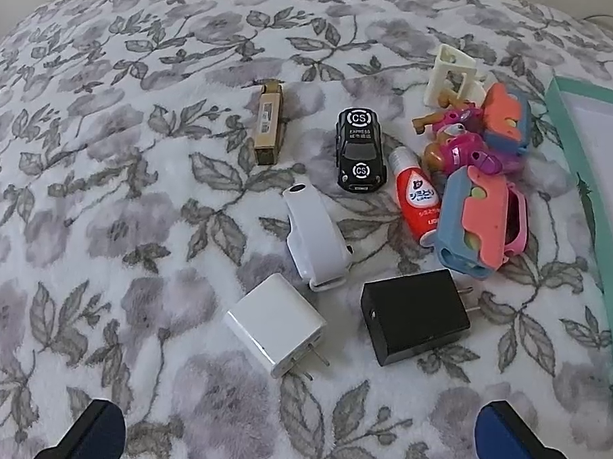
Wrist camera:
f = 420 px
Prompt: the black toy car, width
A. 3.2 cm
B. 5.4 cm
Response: A. 3.2 cm

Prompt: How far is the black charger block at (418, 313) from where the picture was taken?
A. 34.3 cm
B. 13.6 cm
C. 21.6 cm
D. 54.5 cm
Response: C. 21.6 cm

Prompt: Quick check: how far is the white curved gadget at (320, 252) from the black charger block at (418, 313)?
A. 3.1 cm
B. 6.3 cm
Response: B. 6.3 cm

